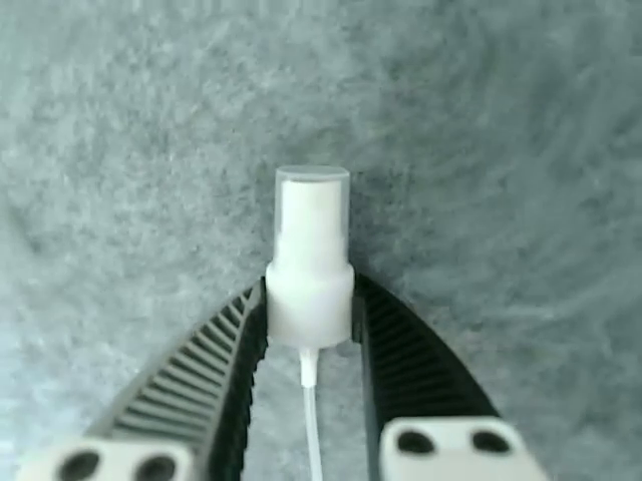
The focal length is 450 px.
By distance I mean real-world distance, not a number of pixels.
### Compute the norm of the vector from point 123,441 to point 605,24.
roughly 14.1 centimeters

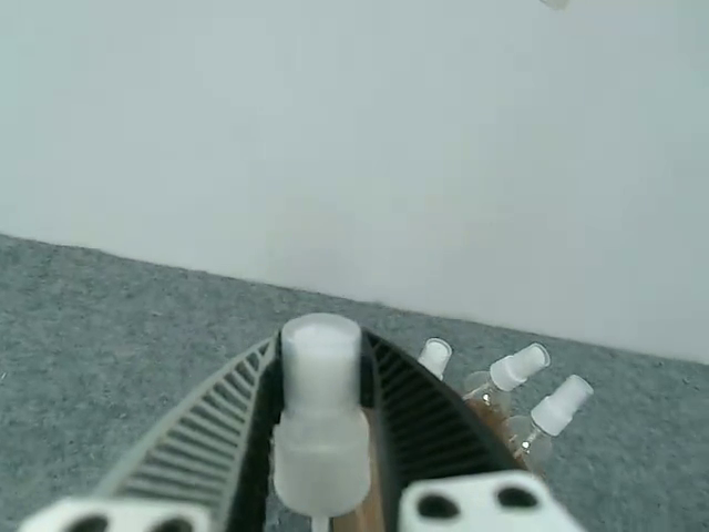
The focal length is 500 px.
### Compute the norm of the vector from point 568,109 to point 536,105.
roughly 3.1 centimeters

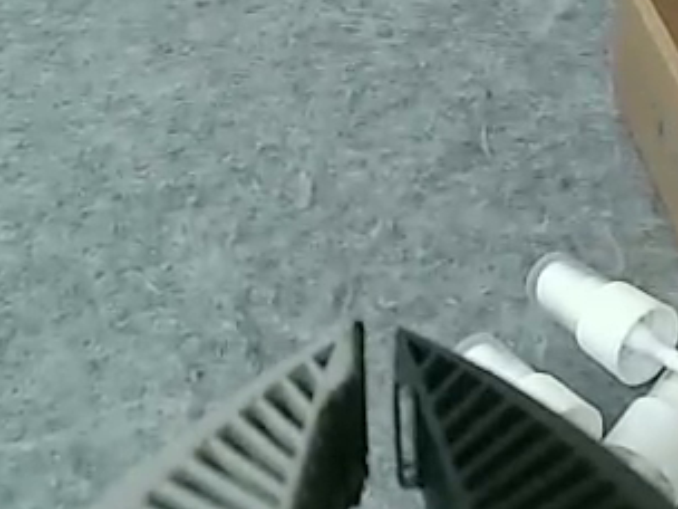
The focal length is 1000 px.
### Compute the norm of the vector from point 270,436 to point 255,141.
roughly 23.9 centimeters

